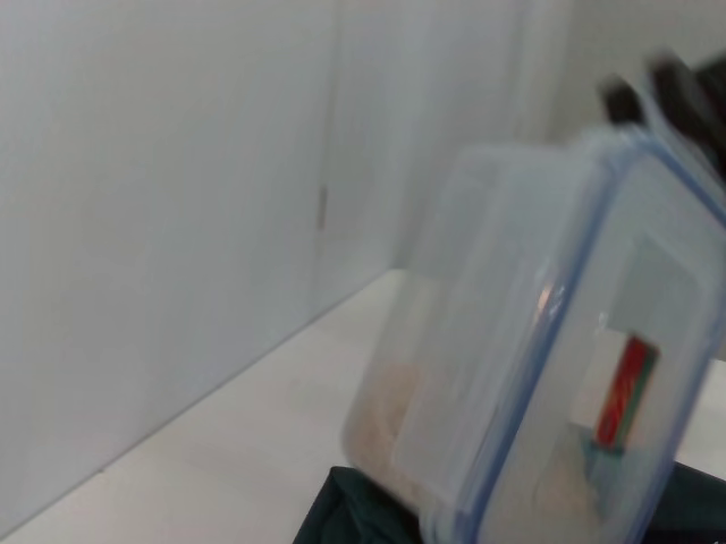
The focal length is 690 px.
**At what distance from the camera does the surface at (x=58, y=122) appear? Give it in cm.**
35.6 centimetres

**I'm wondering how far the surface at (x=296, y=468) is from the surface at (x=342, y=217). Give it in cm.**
27.6 centimetres

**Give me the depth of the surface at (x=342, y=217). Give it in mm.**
695 millimetres

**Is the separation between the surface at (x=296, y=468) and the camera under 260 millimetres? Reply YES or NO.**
NO

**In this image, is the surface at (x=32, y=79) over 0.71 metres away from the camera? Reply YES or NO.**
NO

